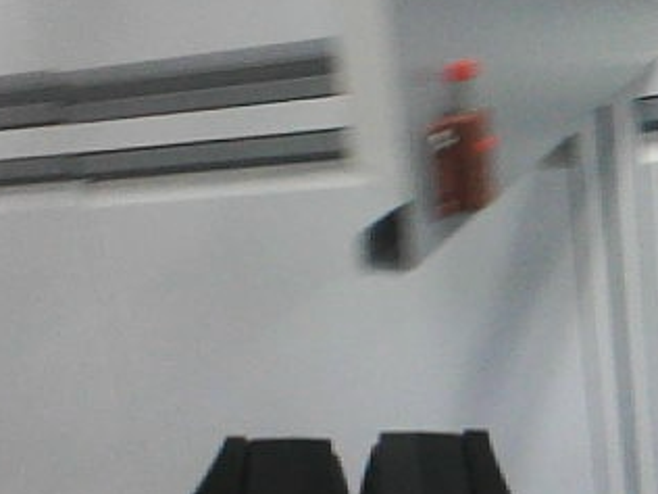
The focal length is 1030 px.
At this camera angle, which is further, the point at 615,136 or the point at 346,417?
the point at 346,417

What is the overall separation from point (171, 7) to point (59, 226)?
0.23 metres

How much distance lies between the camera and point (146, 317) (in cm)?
92.1

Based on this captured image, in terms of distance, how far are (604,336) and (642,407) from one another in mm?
61

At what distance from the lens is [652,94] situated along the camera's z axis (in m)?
0.71

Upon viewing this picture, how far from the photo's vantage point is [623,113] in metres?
0.71

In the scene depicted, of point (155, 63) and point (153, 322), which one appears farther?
point (153, 322)

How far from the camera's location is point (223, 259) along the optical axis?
875 millimetres

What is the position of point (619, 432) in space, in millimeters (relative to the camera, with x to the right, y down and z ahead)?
(220, 141, 778)

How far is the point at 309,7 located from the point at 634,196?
0.28 meters

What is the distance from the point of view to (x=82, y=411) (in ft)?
3.22

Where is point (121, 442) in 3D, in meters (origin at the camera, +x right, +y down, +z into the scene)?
(-0.194, 0.183, 0.972)

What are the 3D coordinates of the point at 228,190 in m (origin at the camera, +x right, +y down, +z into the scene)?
(-0.084, -0.047, 0.860)

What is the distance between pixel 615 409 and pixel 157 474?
43.2 cm

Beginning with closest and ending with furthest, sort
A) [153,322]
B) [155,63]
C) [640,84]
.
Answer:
[640,84]
[155,63]
[153,322]

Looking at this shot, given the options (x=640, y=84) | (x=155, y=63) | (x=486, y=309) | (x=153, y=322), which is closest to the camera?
(x=640, y=84)

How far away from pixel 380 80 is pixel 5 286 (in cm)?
72.8

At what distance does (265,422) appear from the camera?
2.948 ft

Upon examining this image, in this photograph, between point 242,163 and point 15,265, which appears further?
point 15,265

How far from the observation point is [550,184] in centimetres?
74.3

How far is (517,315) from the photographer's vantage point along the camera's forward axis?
0.78 metres

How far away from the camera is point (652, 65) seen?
2.295 feet

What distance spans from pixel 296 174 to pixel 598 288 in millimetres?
256
